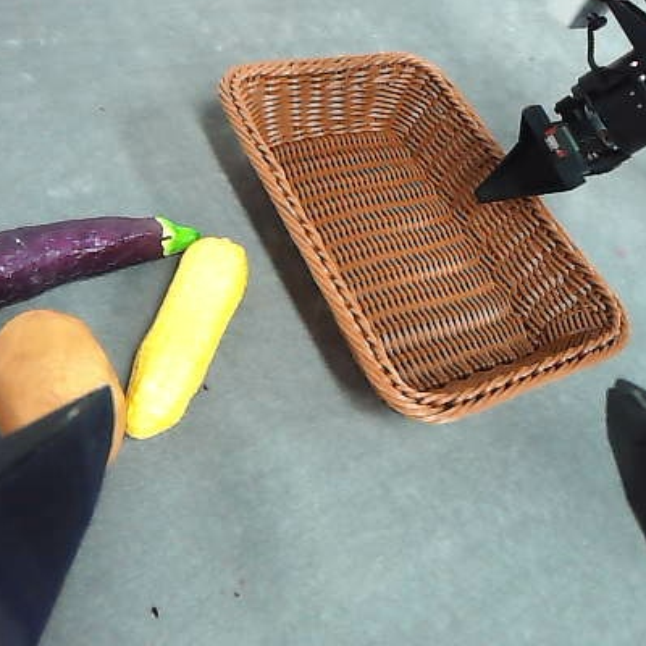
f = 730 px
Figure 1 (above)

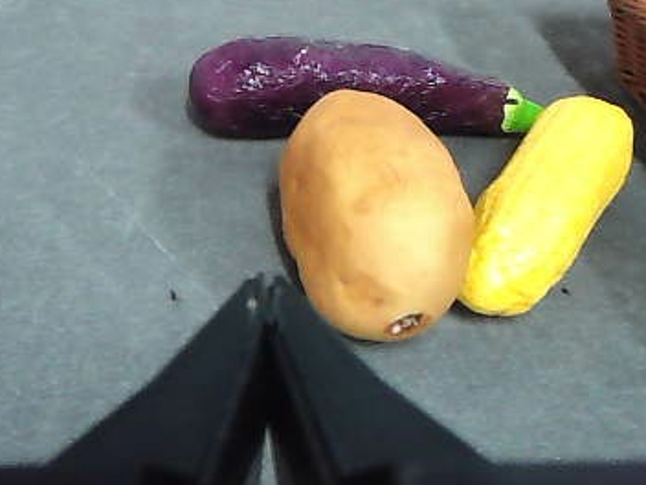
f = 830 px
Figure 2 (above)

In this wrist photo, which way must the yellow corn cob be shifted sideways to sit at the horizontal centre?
left
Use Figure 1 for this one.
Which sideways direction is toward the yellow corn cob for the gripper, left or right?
left
